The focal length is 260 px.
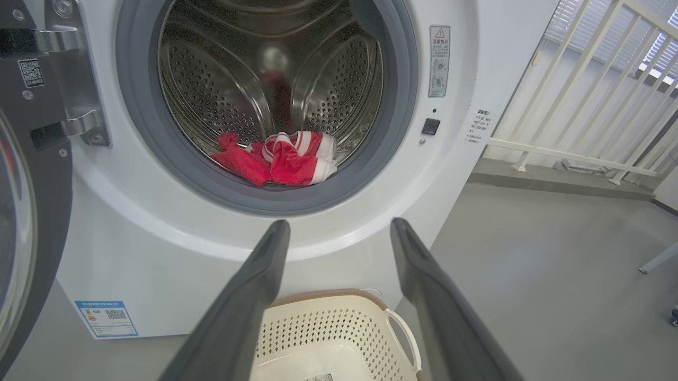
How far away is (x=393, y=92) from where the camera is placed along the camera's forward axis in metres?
0.325

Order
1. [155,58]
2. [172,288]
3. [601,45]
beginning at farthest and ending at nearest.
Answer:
1. [601,45]
2. [172,288]
3. [155,58]

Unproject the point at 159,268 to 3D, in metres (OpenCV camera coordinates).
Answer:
(-0.257, 0.122, 0.366)

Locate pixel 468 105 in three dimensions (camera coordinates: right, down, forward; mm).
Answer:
(168, -101, 330)

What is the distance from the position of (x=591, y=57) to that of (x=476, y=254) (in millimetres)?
1111

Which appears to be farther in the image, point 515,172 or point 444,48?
point 515,172

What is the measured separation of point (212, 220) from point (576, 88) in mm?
1679

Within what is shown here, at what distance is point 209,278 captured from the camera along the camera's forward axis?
0.398 metres

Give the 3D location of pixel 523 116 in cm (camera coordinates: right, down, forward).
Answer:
(94.8, -34.7, 129.6)

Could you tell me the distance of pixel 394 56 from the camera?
0.292 m

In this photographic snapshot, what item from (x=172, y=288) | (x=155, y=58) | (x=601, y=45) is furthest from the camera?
(x=601, y=45)

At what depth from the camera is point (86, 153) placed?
268 millimetres

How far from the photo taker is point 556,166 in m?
1.531

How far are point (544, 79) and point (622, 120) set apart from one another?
65.6 cm

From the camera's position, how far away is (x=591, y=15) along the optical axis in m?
1.015

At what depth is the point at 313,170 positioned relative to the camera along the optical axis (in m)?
0.414

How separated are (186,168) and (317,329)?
0.391 m

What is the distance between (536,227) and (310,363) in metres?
1.077

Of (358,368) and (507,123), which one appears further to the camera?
(507,123)

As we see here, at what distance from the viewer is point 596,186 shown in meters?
1.424

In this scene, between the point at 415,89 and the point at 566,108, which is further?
the point at 566,108

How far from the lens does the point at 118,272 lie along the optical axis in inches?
14.00

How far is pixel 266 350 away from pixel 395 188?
381mm
